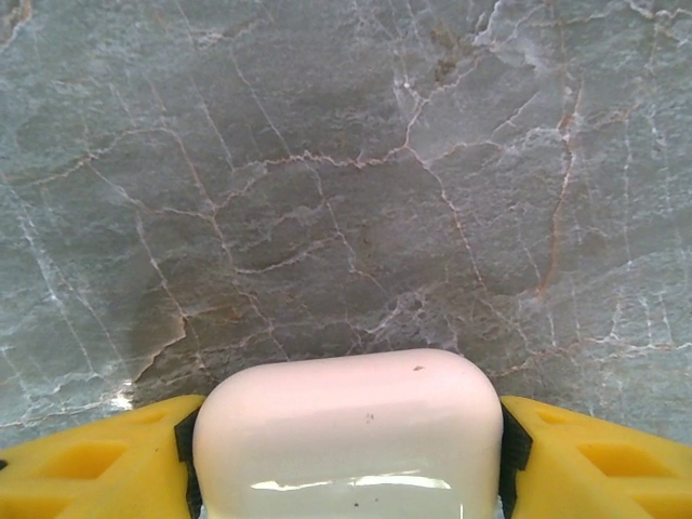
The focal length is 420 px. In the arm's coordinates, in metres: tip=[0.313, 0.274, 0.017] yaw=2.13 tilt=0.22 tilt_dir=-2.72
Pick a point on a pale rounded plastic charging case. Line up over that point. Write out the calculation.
Pale rounded plastic charging case: at (381, 435)
Spot straight below the gripper: (352, 414)
Error right in the picture ≈ 0.004 m
Error up in the picture ≈ 0.009 m, after correcting for the viewing angle (in raw pixels, the point is below the landing spot)
Picture right, in the arm's axes = (cos(yaw), sin(yaw)) = (cos(2.13), sin(2.13)) = (-0.531, 0.848)
Picture up, in the arm's axes = (-sin(yaw), cos(yaw)) = (-0.848, -0.531)
Move = error right · picture right + error up · picture up = 0.004 · (-0.531, 0.848) + 0.009 · (-0.848, -0.531) = (-0.010, -0.001) m
Goal = tip + move = (0.313, 0.274) + (-0.010, -0.001) = (0.303, 0.273) m
Length of the move = √((-0.010)² + (-0.001)²) = 0.010 m
Lined up to begin with (within 0.02 m)? 0.010 < 0.02, so yes
